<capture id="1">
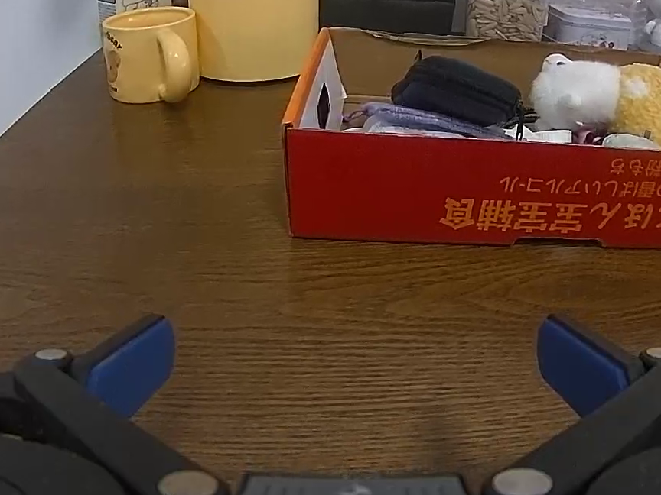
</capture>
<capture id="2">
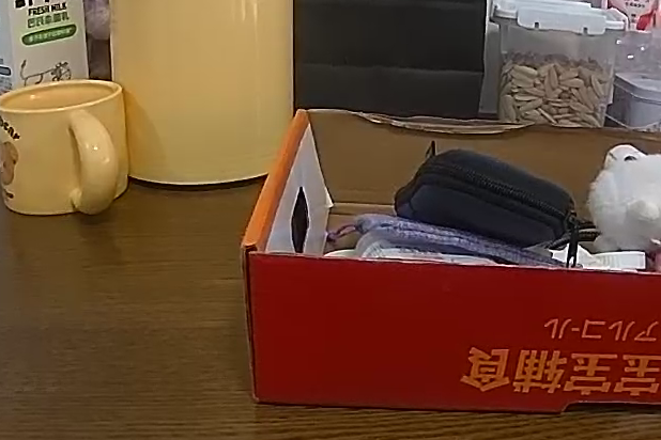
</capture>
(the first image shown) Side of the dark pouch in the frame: right.
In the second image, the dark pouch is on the right.
